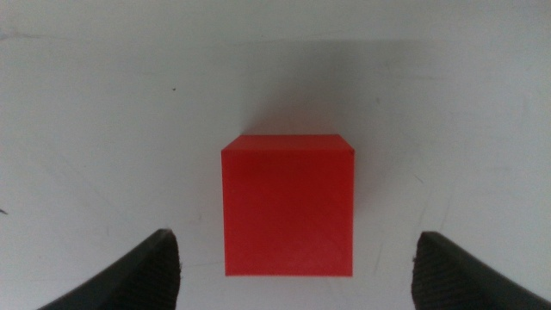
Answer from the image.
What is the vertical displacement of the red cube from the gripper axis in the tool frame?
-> 1 millimetre up
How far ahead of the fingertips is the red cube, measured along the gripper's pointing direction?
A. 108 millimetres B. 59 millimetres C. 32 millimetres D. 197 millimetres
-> C
